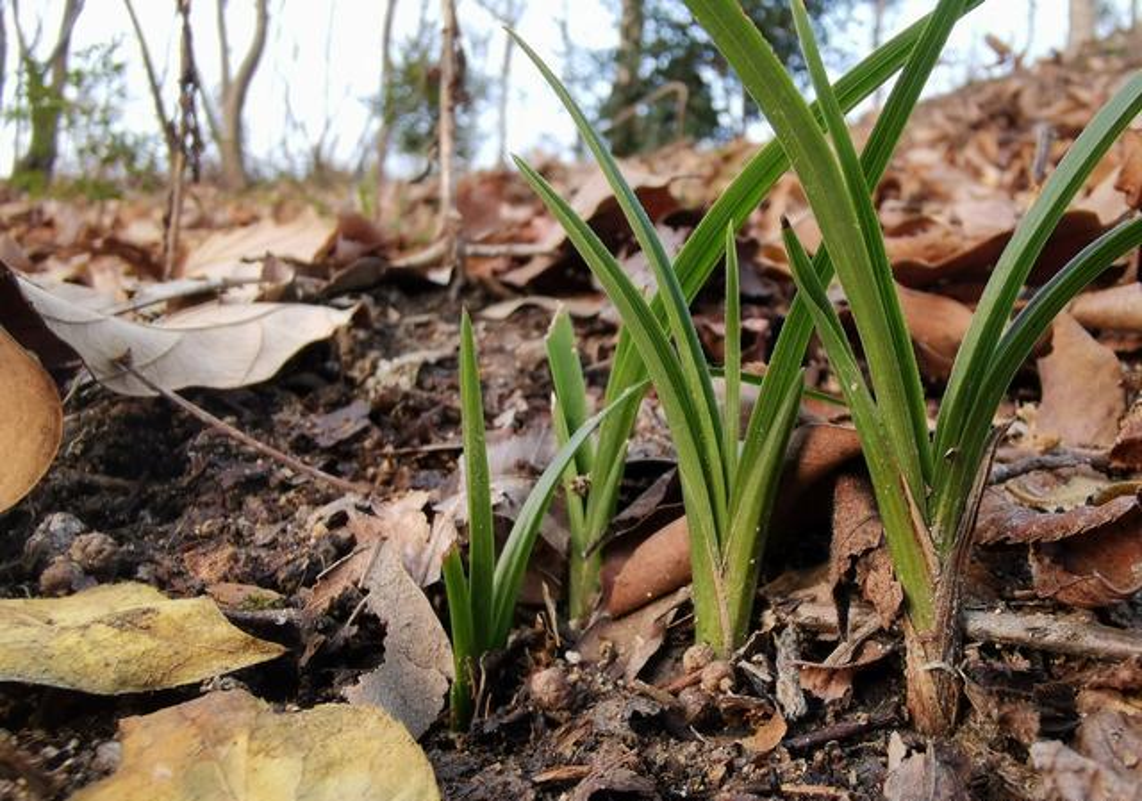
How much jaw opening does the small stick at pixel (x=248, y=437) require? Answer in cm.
0.2 cm
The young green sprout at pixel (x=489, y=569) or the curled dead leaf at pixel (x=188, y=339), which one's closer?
the young green sprout
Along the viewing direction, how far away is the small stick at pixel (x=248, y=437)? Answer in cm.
30.5 cm
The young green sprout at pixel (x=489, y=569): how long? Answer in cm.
7.4 cm
